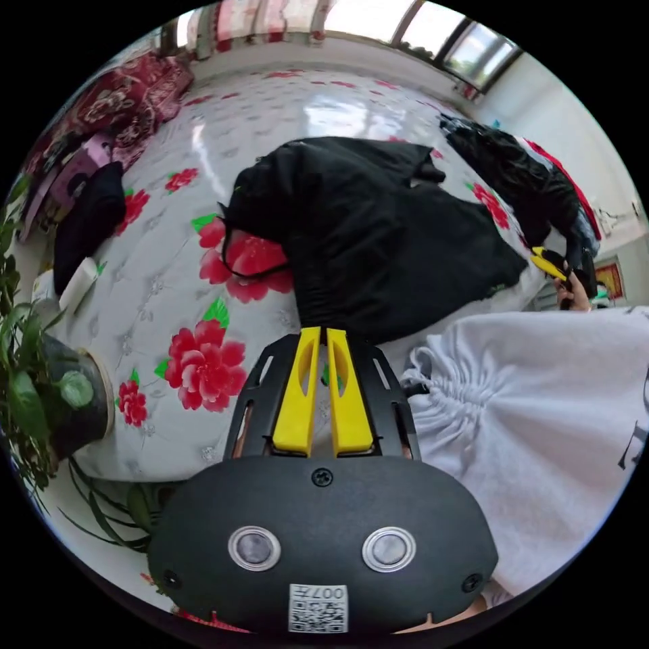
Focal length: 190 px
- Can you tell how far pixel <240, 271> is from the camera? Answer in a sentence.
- The camera sees pixel <240, 271> at a depth of 24.6 cm.
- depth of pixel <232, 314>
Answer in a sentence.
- Seen from the camera, pixel <232, 314> lies at a depth of 23.7 cm.
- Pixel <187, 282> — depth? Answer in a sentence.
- In camera coordinates, pixel <187, 282> has a depth of 23.0 cm.
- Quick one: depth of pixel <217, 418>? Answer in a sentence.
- The distance between the lens and pixel <217, 418> is 20.9 cm.
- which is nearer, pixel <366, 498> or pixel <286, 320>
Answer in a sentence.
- Looking at pixel <366, 498> and pixel <286, 320>, the camera sits closer to pixel <366, 498>.
